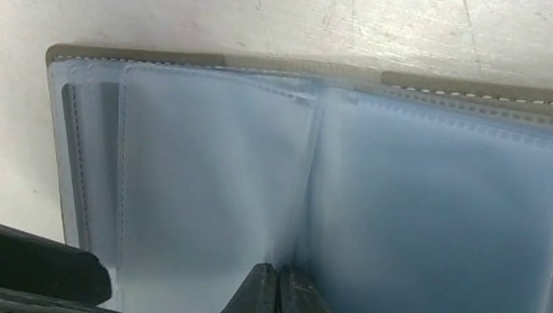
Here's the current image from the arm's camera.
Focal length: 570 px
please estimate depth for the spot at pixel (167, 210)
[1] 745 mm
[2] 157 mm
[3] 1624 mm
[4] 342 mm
[2] 157 mm
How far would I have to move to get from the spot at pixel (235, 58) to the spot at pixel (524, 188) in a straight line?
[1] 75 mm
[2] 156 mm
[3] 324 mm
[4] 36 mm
[1] 75 mm
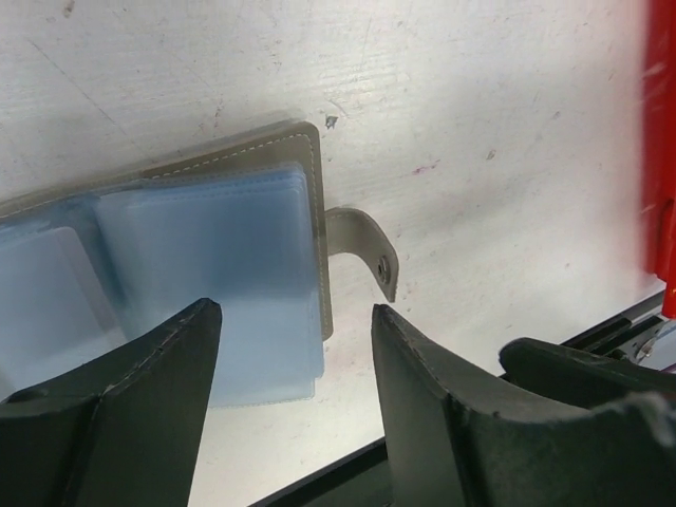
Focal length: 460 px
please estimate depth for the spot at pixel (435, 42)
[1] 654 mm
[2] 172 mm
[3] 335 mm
[2] 172 mm
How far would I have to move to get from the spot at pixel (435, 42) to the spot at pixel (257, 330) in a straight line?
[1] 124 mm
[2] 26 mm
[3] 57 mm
[1] 124 mm
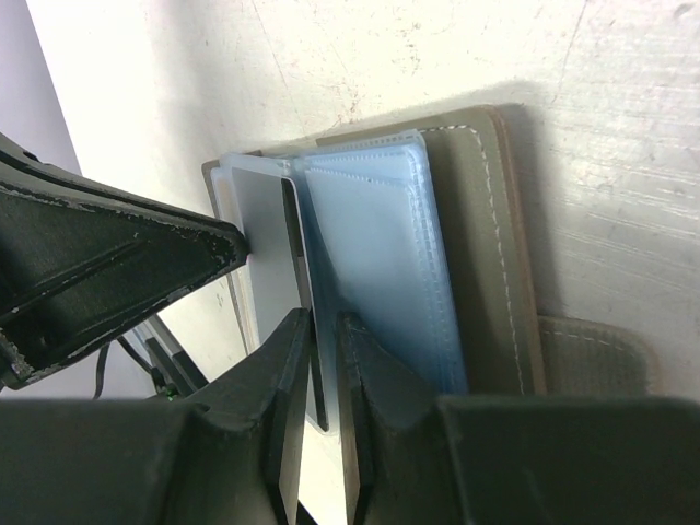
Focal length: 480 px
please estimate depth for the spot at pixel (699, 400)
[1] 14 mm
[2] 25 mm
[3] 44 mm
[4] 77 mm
[4] 77 mm
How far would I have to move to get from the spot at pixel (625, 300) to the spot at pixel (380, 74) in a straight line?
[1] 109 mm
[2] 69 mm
[2] 69 mm
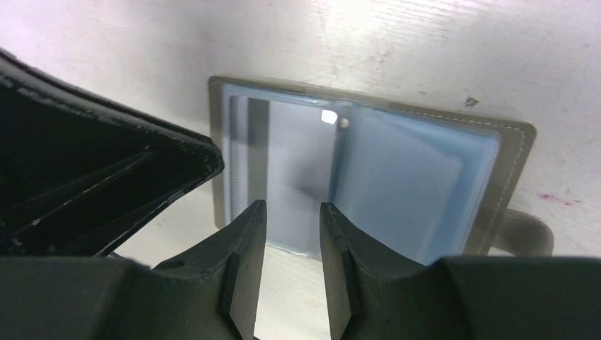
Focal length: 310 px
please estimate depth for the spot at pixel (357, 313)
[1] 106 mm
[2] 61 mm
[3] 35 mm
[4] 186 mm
[2] 61 mm
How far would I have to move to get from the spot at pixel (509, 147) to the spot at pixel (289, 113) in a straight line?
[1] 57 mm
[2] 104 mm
[2] 104 mm
